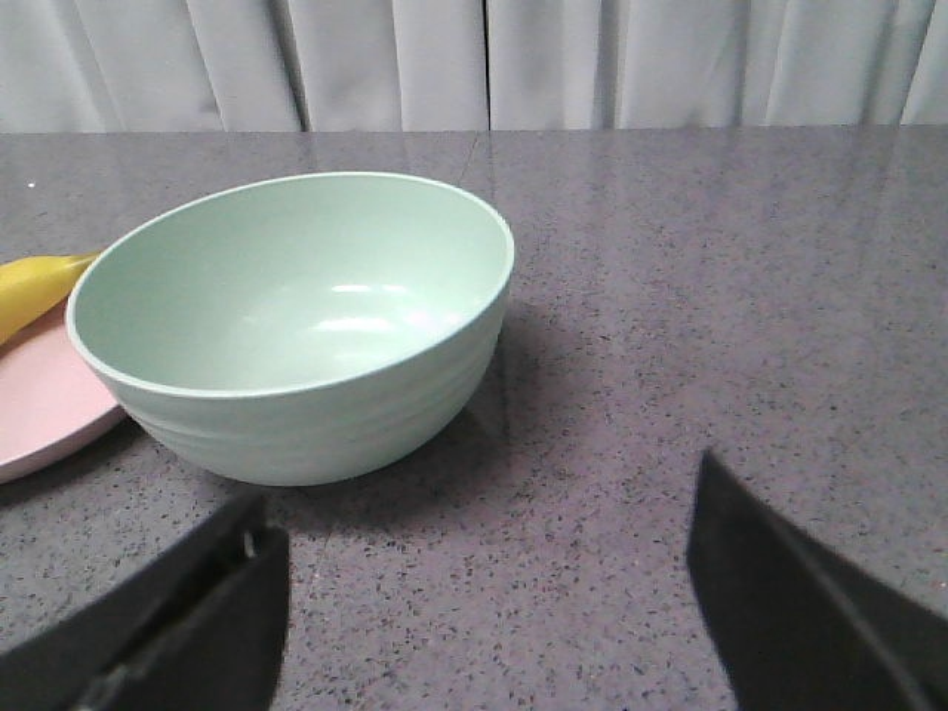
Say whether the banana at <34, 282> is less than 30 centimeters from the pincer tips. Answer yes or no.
No.
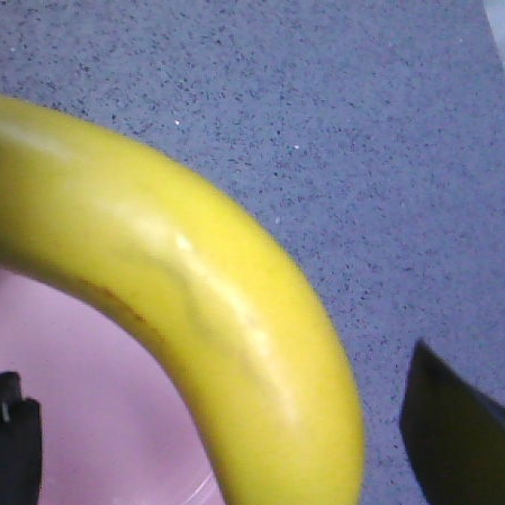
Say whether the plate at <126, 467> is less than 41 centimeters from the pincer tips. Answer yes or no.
Yes.
